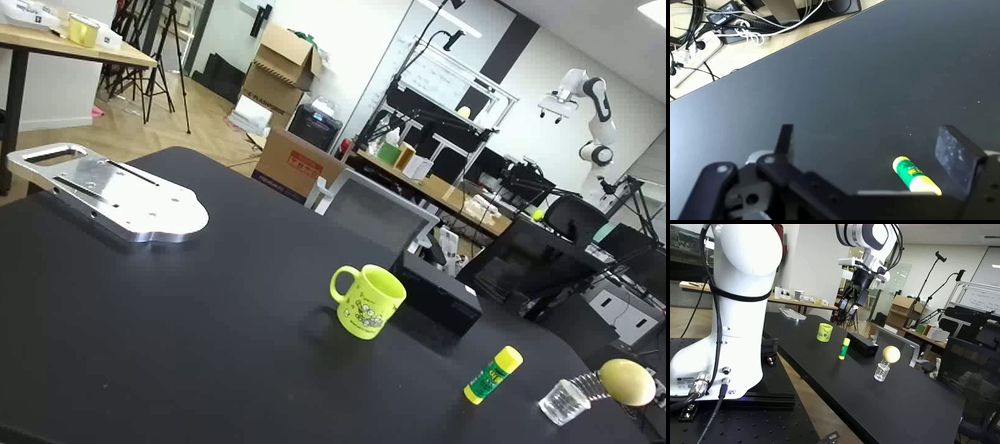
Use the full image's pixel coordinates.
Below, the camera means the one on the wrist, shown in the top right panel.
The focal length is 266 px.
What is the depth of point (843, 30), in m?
0.422
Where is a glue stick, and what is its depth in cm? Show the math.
Pixel: (916, 175)
Endpoints: (907, 188), (922, 172)
Span in the image = sqrt((922 - 907)**2 + (188 - 172)**2) = 22 px
Physical span ~ 3.0 cm
Depth = focal length * physical span / span in the image = 266 * 3.0 / 22 = 36.3 cm
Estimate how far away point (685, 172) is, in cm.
44.6
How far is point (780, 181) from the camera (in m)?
0.098
